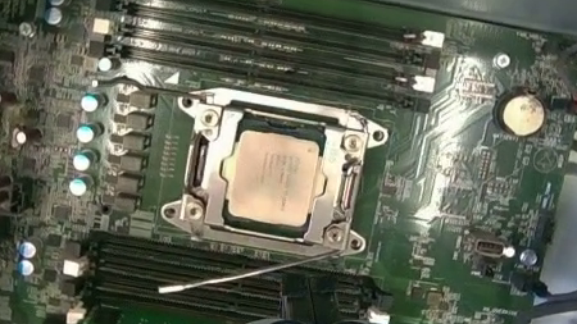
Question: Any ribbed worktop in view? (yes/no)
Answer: No.

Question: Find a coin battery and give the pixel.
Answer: (519, 113)

